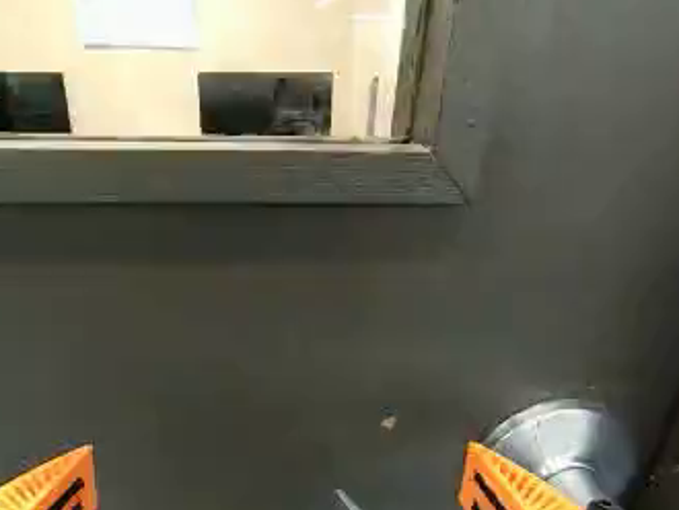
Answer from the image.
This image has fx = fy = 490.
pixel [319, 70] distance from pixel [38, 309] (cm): 15.5
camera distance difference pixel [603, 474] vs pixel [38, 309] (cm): 6.3
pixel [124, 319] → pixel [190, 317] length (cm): 2.9
